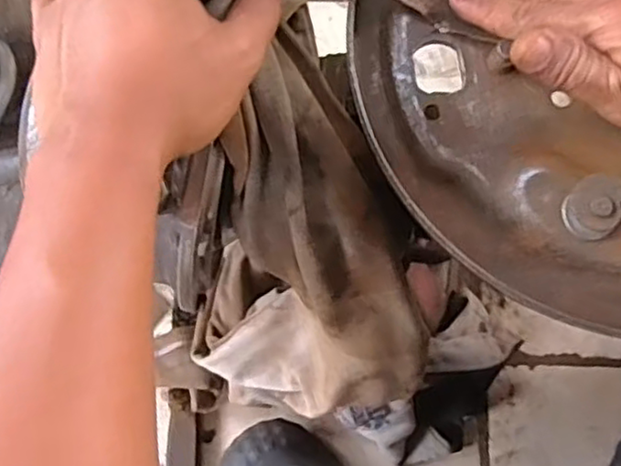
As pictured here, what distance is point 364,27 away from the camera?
362mm

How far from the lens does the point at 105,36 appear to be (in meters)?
0.27

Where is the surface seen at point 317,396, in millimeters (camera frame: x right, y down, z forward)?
(5, 126, 527)

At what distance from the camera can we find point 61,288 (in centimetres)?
22.2

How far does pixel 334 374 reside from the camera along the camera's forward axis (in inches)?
19.92

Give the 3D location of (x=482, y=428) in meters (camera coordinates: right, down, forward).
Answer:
(0.163, 0.185, 0.653)

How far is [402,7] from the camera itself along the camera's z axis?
355 millimetres

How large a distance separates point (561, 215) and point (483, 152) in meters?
0.05

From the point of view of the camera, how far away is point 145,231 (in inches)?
10.01

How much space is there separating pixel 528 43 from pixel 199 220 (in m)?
0.18

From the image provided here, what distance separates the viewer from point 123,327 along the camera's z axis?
237 millimetres

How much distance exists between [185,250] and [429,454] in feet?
1.29

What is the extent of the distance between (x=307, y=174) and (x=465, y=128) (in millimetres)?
84

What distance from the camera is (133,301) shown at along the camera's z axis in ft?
0.80

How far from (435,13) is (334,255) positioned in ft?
0.47

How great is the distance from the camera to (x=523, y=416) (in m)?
0.66

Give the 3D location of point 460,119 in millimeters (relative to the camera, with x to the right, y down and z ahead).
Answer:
(76, -58, 342)
